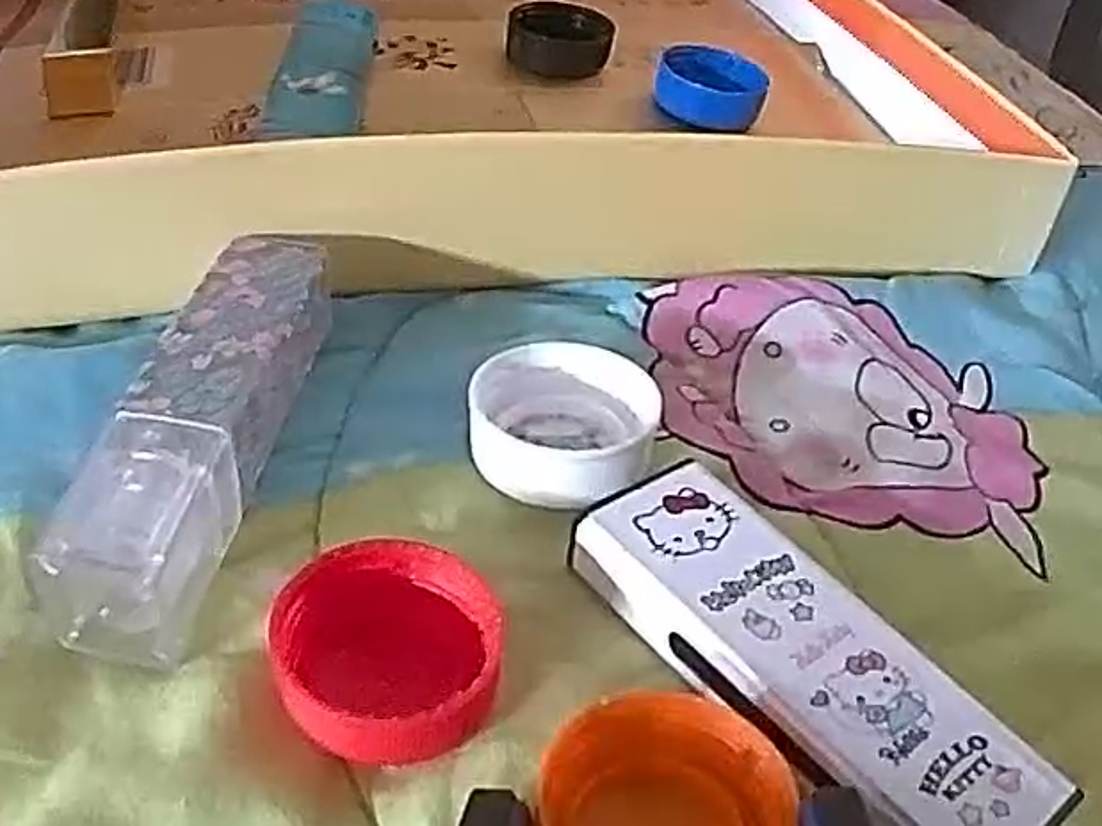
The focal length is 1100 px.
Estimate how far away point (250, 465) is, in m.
0.159
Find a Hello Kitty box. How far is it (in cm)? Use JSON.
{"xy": [826, 677], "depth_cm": 14.3}
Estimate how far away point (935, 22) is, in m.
0.427
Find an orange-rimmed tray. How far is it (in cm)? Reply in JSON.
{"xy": [399, 250], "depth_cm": 19.7}
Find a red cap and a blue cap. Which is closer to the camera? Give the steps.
Red cap: at (385, 650), depth ≈ 14.2 cm
Blue cap: at (711, 84), depth ≈ 29.3 cm
Depths: 14.2 < 29.3
Answer: red cap
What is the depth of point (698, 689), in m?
0.148
